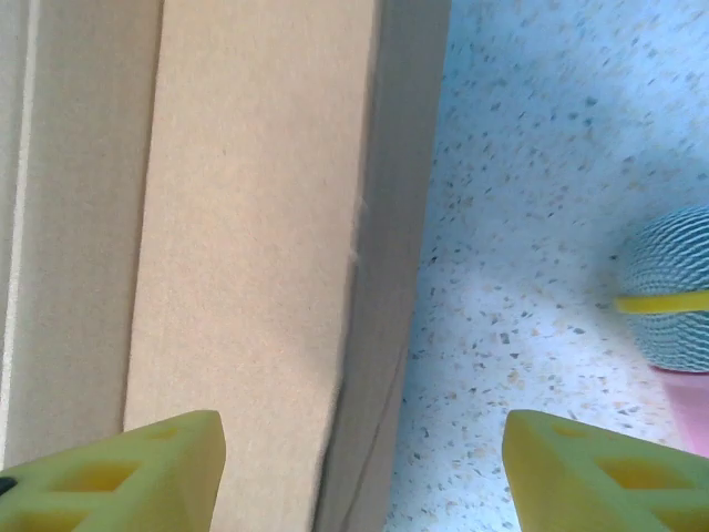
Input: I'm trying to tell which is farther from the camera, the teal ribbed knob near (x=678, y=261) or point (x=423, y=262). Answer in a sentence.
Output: When the teal ribbed knob near (x=678, y=261) and point (x=423, y=262) are compared by camera distance, the farther is point (x=423, y=262).
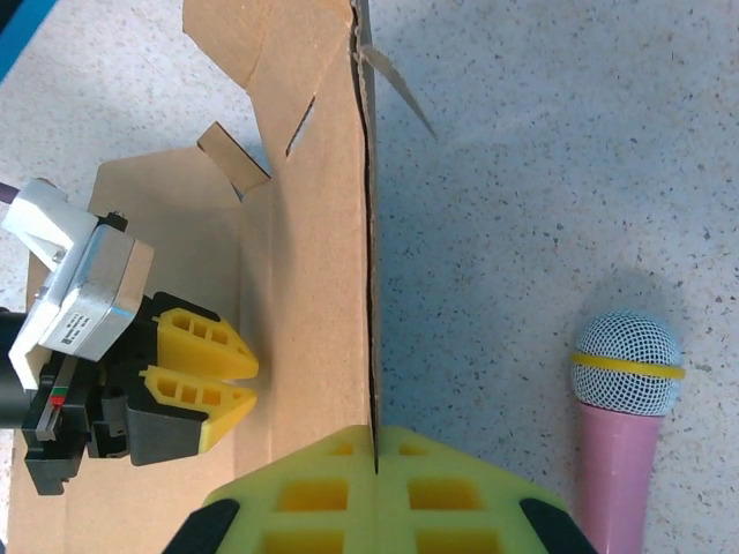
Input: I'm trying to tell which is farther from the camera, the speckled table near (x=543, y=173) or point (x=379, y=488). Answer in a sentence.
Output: When the speckled table near (x=543, y=173) and point (x=379, y=488) are compared by camera distance, the farther is the speckled table near (x=543, y=173).
